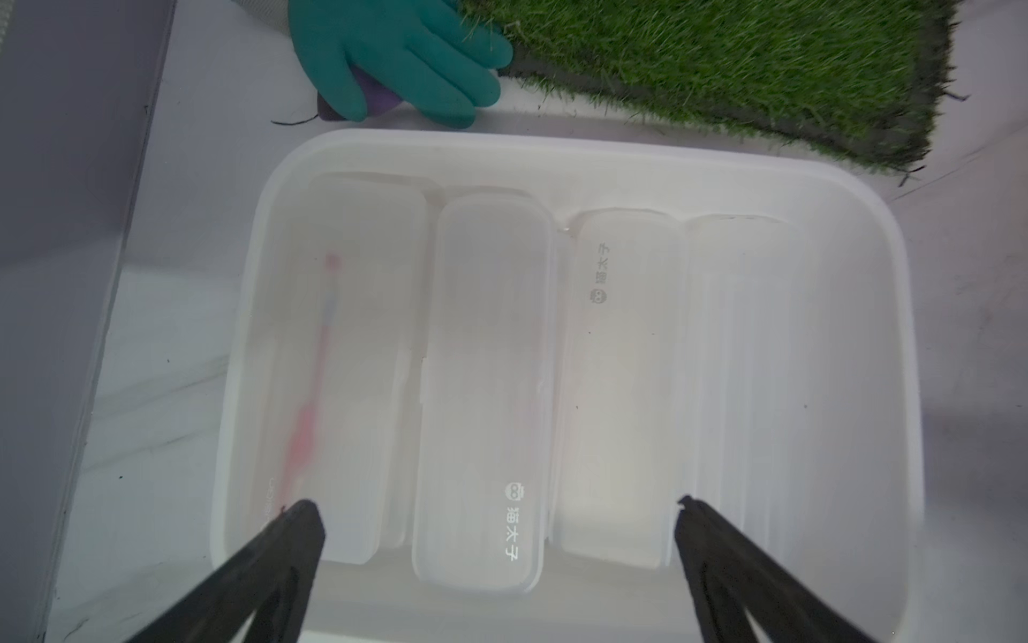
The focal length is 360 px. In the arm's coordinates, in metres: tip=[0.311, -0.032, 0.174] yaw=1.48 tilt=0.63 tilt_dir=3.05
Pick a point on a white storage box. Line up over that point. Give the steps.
White storage box: pixel (612, 151)
Going straight down, the gripper lands at: (507, 444)
Error right in the picture ≈ 0.060 m
Error up in the picture ≈ 0.152 m
Picture right, in the arm's axes = (cos(yaw), sin(yaw)) = (cos(1.48), sin(1.48)) = (0.091, 0.996)
Picture up, in the arm's axes = (-sin(yaw), cos(yaw)) = (-0.996, 0.091)
Move = error right × picture right + error up × picture up = 0.060 × (0.091, 0.996) + 0.152 × (-0.996, 0.091) = (-0.146, 0.074) m
New position = tip + move = (0.311, -0.032) + (-0.146, 0.074) = (0.165, 0.042) m
Length of the move = √((-0.146)² + 0.074²) = 0.164 m
Lined up before the move (within 0.02 m)? 0.164 ≥ 0.02, so no
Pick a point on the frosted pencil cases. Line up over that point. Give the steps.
Frosted pencil cases: pixel (483, 362)
Going straight down, the gripper lands at: (507, 444)
Error right in the picture ≈ -0.013 m
Error up in the picture ≈ 0.045 m
Picture right, in the arm's axes = (cos(yaw), sin(yaw)) = (cos(1.48), sin(1.48)) = (0.091, 0.996)
Picture up, in the arm's axes = (-sin(yaw), cos(yaw)) = (-0.996, 0.091)
Move = error right × picture right + error up × picture up = -0.013 × (0.091, 0.996) + 0.045 × (-0.996, 0.091) = (-0.046, -0.009) m
New position = tip + move = (0.311, -0.032) + (-0.046, -0.009) = (0.265, -0.041) m
Length of the move = √((-0.046)² + (-0.009)²) = 0.047 m
Lined up before the move (within 0.02 m)? 0.047 ≥ 0.02, so no
